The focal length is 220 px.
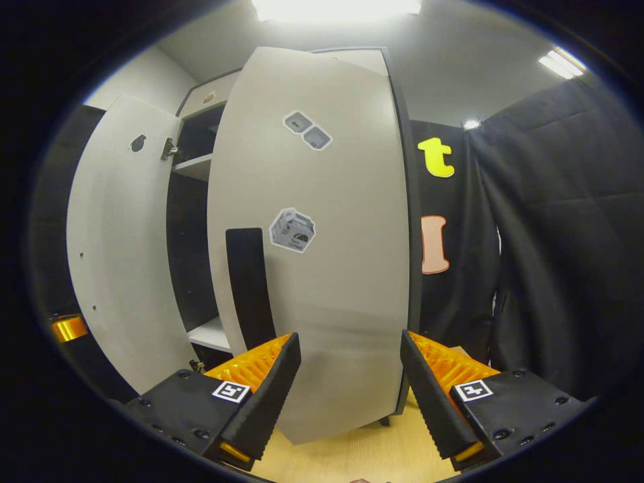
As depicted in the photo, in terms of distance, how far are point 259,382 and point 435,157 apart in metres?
1.244

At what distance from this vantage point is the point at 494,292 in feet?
2.513

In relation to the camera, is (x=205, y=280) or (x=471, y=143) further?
(x=471, y=143)

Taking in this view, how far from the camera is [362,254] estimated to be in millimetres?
259

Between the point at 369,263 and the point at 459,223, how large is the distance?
37.62 inches

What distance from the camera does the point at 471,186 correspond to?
944 mm

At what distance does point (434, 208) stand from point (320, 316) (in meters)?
0.917

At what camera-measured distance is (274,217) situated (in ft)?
0.865

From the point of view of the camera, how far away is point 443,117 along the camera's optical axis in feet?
3.270

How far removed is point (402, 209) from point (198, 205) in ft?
1.680

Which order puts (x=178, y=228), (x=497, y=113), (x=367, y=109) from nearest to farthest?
(x=367, y=109) → (x=178, y=228) → (x=497, y=113)

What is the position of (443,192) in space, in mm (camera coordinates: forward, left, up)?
(947, -617, 291)

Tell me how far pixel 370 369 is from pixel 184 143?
2.265 feet

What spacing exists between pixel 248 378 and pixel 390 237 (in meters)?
0.229

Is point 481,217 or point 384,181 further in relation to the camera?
point 481,217

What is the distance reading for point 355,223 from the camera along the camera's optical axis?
0.259 m

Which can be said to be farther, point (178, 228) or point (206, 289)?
point (206, 289)

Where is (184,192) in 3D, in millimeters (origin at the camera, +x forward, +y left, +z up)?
(448, 351, 140)

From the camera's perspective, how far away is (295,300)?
0.868ft

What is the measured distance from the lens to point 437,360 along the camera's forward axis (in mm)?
88

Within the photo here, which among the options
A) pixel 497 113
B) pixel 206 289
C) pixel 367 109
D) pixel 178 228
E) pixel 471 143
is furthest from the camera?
pixel 471 143

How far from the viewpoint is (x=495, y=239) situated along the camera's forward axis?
2.662 feet

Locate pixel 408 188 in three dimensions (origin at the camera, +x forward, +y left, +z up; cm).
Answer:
(25.1, -10.9, 7.8)
